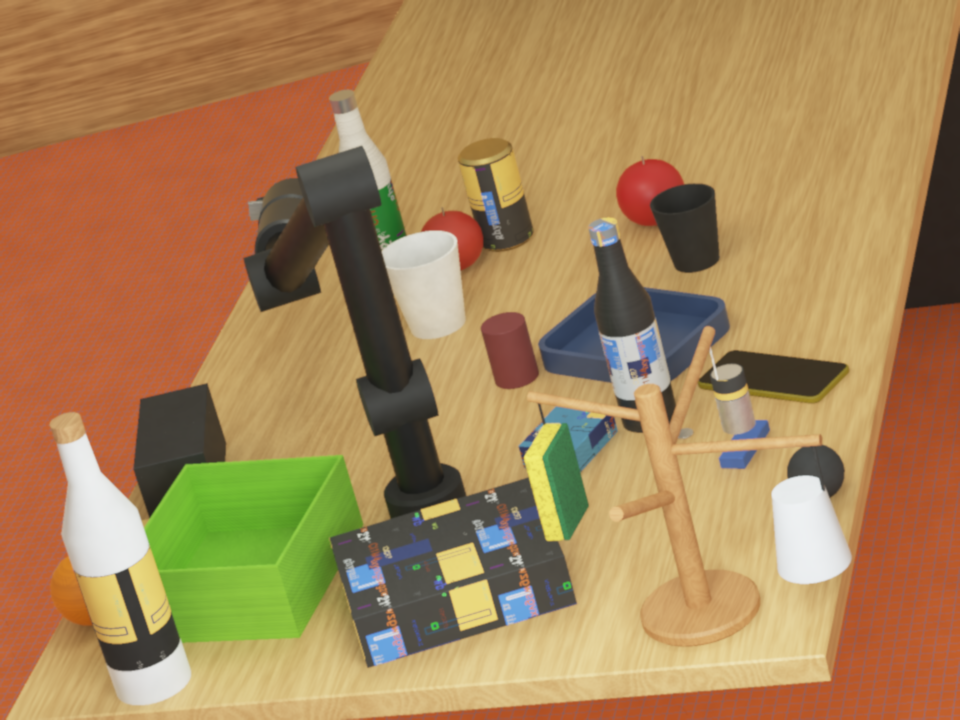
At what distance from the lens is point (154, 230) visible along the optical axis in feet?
19.18

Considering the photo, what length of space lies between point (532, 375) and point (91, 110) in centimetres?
285.4

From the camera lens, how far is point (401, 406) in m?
3.32

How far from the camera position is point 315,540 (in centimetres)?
330.3

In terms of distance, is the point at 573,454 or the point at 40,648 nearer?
the point at 573,454

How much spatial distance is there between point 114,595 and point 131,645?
5.8 centimetres

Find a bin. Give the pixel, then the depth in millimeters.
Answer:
(250, 533), 3455 millimeters

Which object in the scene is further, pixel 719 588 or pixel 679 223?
pixel 679 223

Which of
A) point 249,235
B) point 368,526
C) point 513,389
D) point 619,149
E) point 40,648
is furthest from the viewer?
point 249,235

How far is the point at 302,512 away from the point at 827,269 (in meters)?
0.67

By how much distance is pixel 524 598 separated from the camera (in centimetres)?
317.0

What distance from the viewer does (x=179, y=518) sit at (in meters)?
3.42

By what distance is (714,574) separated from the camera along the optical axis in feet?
10.32

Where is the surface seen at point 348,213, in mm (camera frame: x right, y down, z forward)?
(-128, -143, 3216)

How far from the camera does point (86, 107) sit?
6298mm

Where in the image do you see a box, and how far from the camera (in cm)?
(175, 439), 351.8 cm

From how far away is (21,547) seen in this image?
193.76 inches

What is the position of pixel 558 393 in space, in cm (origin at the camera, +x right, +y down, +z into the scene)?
(8.5, 3.6, 357.2)

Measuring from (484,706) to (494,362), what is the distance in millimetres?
583
